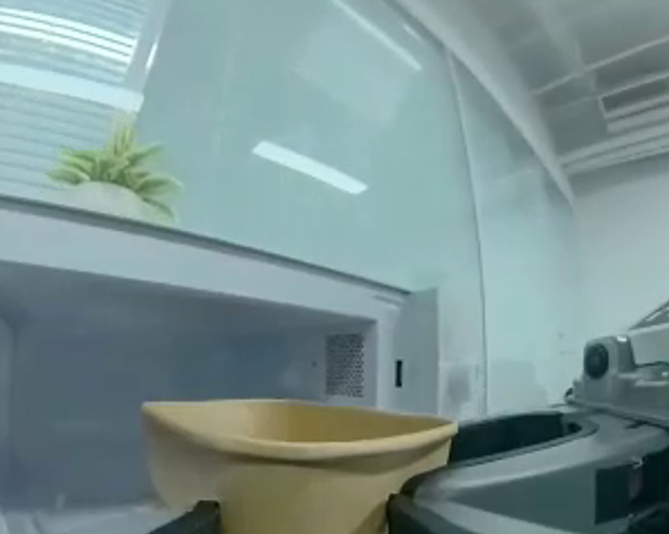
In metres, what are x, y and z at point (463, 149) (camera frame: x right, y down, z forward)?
(0.473, -0.440, 1.234)

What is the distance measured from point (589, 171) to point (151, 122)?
3562mm

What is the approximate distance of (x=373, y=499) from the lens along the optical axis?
0.08 m

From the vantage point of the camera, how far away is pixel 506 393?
1.11 meters

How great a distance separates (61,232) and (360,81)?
0.91m

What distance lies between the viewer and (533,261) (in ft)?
5.15

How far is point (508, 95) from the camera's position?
1943 millimetres

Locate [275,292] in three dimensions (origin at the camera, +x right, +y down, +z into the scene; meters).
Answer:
(-0.037, 0.016, 0.209)

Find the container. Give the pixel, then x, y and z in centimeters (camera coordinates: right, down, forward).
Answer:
[297, 474], at (-0.8, 5.2, 7.4)

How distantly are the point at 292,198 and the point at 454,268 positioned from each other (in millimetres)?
569

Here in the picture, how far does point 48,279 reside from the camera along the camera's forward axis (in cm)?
13.8

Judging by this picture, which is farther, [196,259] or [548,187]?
[548,187]

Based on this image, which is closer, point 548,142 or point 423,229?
point 423,229

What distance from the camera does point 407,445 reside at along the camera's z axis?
9.1cm

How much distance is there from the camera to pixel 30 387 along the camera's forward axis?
0.26 meters

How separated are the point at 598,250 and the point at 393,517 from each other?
337.8 centimetres

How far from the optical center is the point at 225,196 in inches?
21.26
